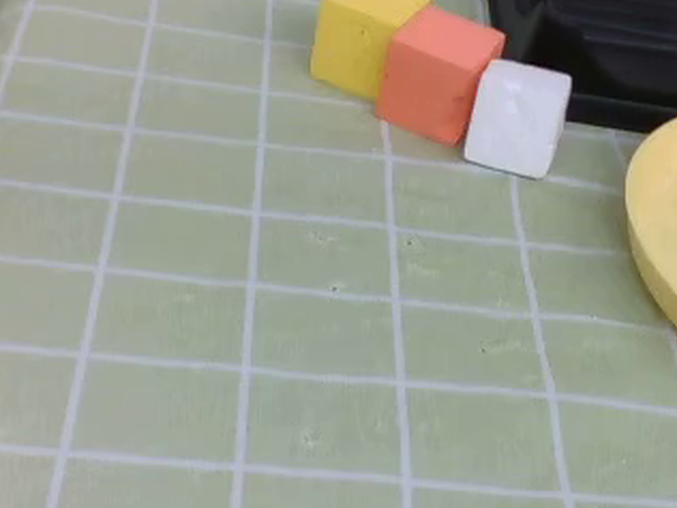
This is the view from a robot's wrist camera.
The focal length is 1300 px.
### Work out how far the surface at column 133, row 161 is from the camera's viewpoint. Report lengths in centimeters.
46 cm.

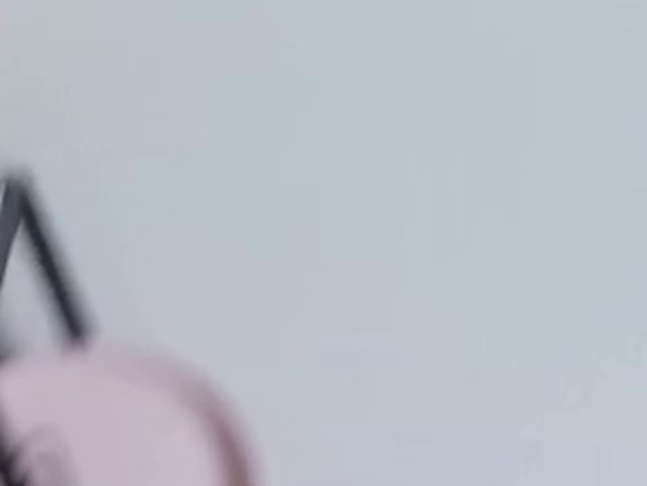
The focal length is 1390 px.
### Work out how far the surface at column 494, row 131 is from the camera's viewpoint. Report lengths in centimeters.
77 cm.

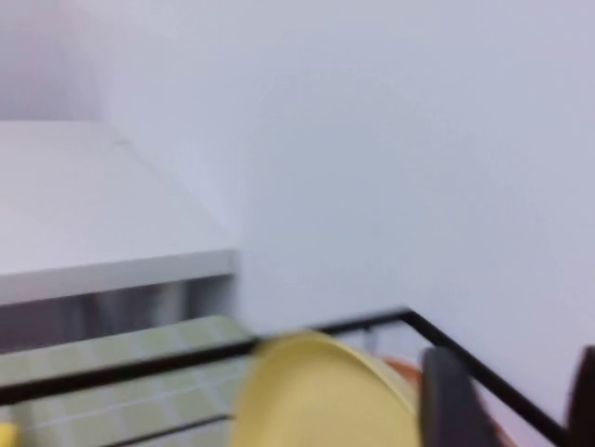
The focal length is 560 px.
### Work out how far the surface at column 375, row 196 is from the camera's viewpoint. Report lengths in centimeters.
40 cm.

